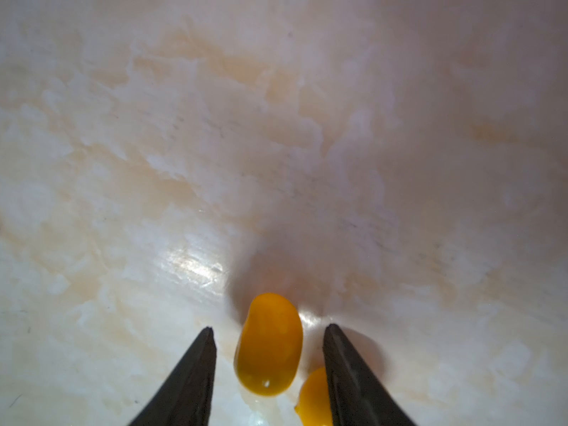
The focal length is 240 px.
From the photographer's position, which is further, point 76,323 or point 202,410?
point 76,323

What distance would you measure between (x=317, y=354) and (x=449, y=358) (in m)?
0.06

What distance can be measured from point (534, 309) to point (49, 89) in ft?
0.71

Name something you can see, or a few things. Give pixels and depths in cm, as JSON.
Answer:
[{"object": "yellow-orange tomato", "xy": [267, 346], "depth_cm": 9.1}]

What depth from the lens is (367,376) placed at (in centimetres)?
7.2

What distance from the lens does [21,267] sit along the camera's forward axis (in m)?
0.11

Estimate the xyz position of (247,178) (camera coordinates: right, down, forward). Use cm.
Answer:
(-1.5, -1.3, 9.7)

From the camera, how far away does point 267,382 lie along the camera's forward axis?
0.09 m

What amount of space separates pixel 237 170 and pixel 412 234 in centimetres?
7.6

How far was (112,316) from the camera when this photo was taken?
0.11m

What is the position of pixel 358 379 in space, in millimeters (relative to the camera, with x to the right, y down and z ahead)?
(21, 45, 72)

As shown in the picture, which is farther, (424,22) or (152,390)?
(152,390)

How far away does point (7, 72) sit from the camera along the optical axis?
0.09 m

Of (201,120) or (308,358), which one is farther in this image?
(308,358)

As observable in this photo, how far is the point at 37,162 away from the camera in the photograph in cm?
9.6

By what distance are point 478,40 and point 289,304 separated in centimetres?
11.5

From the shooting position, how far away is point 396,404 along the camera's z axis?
6.3cm

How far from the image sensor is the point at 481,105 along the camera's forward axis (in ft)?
0.30
